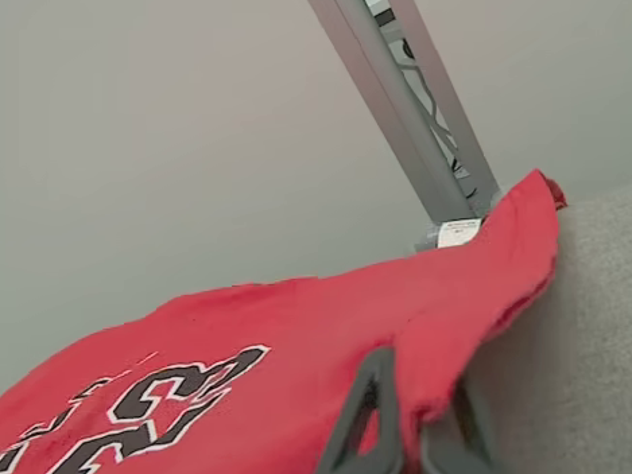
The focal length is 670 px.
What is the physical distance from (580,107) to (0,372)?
647 mm

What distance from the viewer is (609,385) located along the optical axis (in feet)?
0.621

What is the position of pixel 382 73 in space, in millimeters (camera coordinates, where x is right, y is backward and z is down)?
(51, -506, -124)

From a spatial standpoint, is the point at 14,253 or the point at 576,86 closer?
the point at 576,86

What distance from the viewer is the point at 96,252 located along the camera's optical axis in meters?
0.643

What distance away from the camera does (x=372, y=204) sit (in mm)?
571

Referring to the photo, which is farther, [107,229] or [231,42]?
[107,229]

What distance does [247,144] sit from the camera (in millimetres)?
557

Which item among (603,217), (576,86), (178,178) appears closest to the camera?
(603,217)

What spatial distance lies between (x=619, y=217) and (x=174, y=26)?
36.4 centimetres

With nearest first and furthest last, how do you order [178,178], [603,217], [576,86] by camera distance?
1. [603,217]
2. [576,86]
3. [178,178]

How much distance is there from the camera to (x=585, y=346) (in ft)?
0.687

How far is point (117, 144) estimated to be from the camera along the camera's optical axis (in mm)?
574

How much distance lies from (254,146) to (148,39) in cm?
11.0

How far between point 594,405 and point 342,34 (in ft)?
1.217

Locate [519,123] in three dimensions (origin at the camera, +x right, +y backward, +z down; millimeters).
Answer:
(159, -508, -89)

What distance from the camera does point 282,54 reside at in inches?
20.04

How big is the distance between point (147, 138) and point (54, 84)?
0.079m

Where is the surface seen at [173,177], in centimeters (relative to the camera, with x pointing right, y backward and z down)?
(-11.9, -58.4, -5.0)

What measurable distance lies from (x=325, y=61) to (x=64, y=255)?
31.7 centimetres

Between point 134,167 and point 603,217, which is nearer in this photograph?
point 603,217

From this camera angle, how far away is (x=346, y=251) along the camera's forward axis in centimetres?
60.1

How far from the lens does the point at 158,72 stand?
0.533 metres
